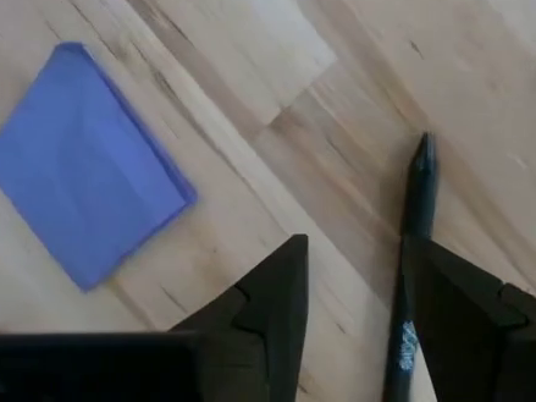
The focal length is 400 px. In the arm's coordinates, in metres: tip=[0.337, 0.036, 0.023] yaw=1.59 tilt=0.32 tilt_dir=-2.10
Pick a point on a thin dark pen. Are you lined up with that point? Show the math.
Thin dark pen: pixel (419, 203)
Where the gripper would land: (375, 221)
Gap right in the picture ≈ 0.015 m
Gap up in the picture ≈ 0.009 m
Picture right, in the arm's axes = (cos(yaw), sin(yaw)) = (cos(1.59), sin(1.59)) = (-0.019, 1.000)
Picture up, in the arm's axes = (-sin(yaw), cos(yaw)) = (-1.000, -0.019)
Move = gap right × picture right + gap up × picture up = 0.015 × (-0.019, 1.000) + 0.009 × (-1.000, -0.019) = (-0.009, 0.015) m
Target = tip + move = (0.337, 0.036) + (-0.009, 0.015) = (0.328, 0.051) m
Distance to move = √((-0.009)² + 0.015²) = 0.017 m
Lined up (within 0.02 m)? 0.017 < 0.02, so yes
